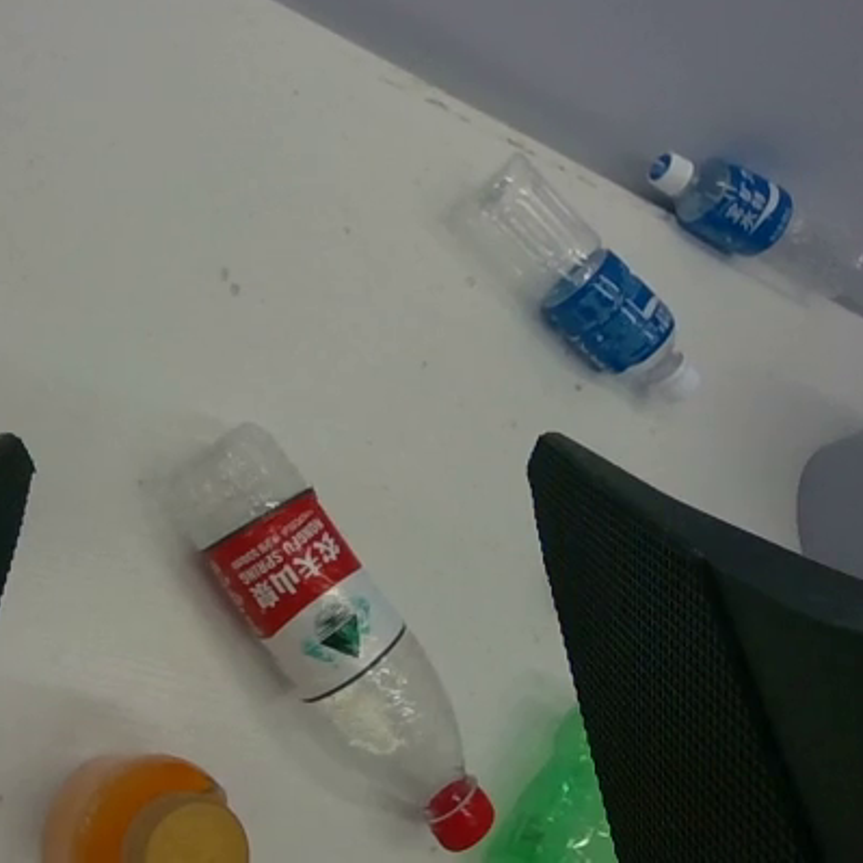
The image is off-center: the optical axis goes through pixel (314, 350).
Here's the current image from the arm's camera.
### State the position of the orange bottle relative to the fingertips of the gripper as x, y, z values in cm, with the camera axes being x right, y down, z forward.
-6.2, 14.3, 15.8

